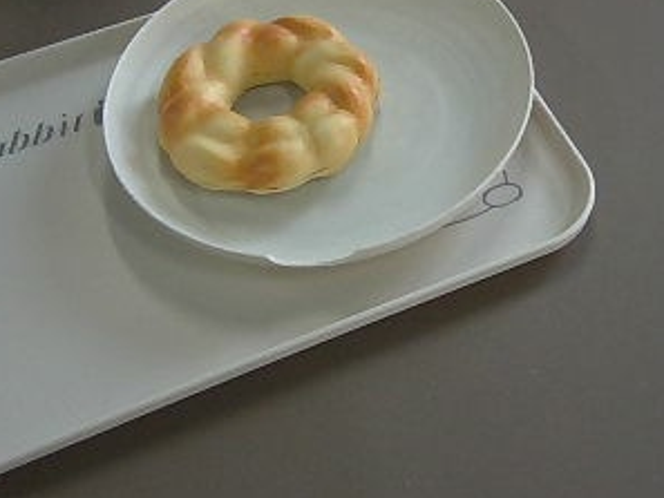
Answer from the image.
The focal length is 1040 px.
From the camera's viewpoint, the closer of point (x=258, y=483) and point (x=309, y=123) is point (x=258, y=483).
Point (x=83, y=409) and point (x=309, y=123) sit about 0.152m from each other.
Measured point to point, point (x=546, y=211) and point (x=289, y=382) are 0.135m apart.
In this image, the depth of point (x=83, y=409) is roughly 0.437m.
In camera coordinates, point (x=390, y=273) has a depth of 0.451m.
